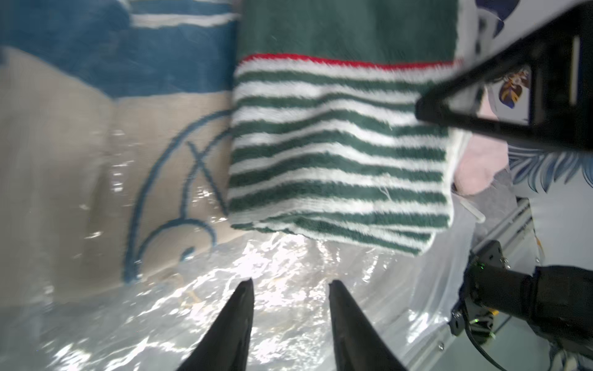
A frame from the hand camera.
Estimate the camera's range to point (119, 120). Give it in millimeters. Roughly is fine. Reply in plain English. 131 mm.
What's the length of the vector from the towel at pixel (336, 154) to point (119, 120), in millimeters? Roughly is fine. Reply in plain English. roughly 139 mm
Give me the depth of the towel at pixel (336, 154). Give it in millimeters. Roughly is fine. Reply in plain English. Roughly 129 mm from the viewpoint.
From the camera, how far is point (220, 21), in millimeters? Roughly is fine. Reply in plain English. It's 163 mm away.
What is the distance between the camera and point (112, 251), in millimeters? Roughly is fine. Reply in plain English. Estimated at 130 mm.
Depth comparison between point (207, 223) and point (533, 221): which is farther? Reply in plain English. Point (533, 221) is deeper.
distance from camera to point (178, 332), in millimeters? Roughly is fine. Reply in plain English. Somewhere near 166 mm.
